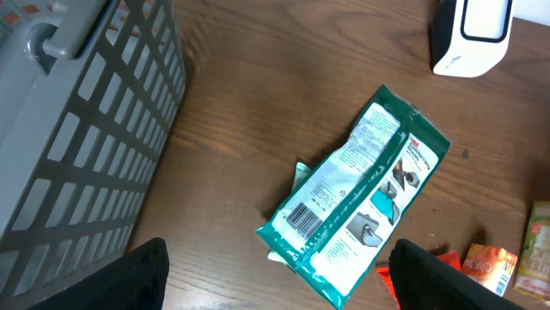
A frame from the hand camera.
The physical width of the barcode at (302, 219) comes out to 35 millimeters.
The picture puts the orange packet at (490, 263) at a depth of 350 millimeters.
